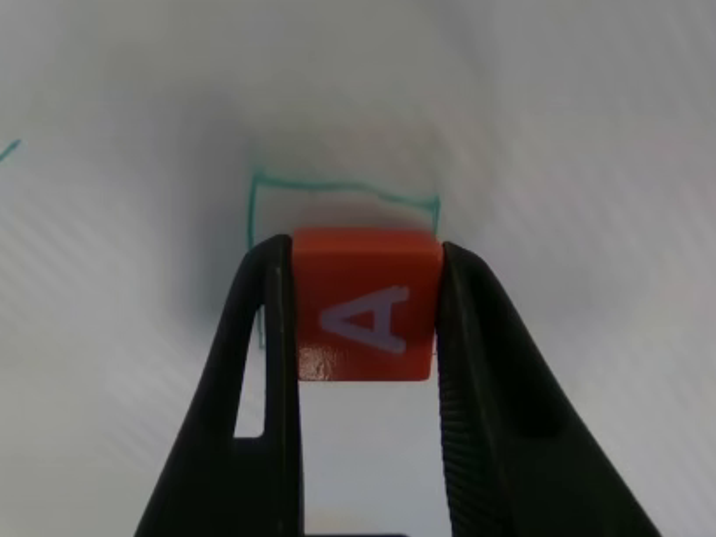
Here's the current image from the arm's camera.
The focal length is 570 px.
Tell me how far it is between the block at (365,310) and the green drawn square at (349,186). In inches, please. That's roughly 1.1in.
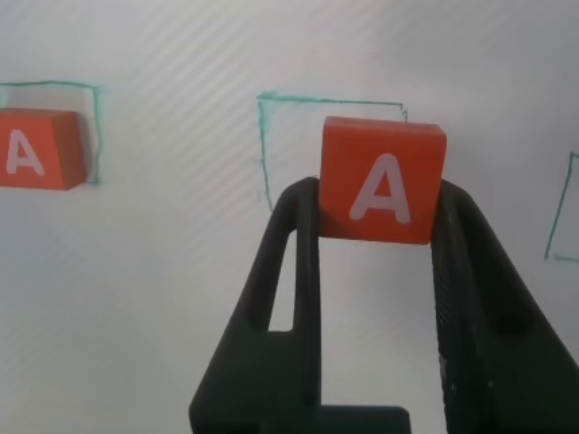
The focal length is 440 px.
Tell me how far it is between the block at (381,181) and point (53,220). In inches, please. That's roughly 6.4in.
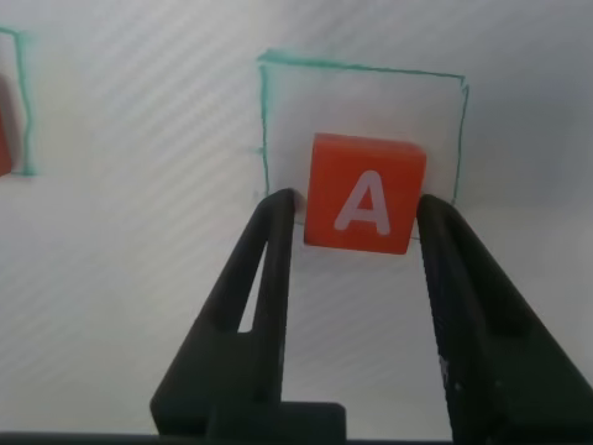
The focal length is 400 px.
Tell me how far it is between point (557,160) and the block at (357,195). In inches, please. That's roughly 2.4in.
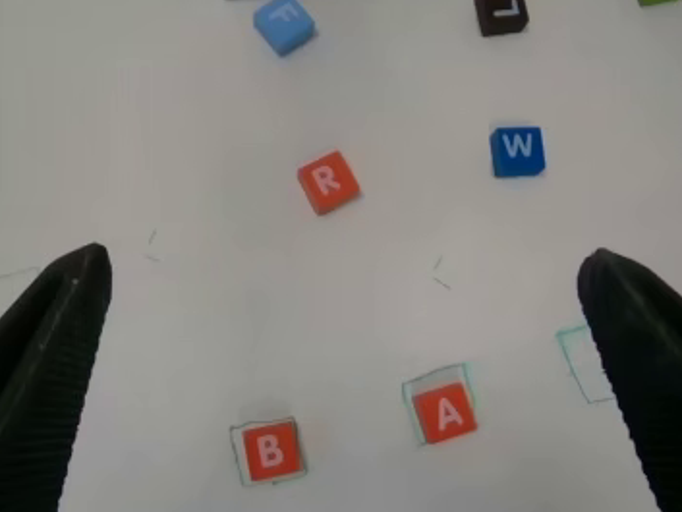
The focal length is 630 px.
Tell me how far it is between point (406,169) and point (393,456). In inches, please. That's roughly 7.3in.
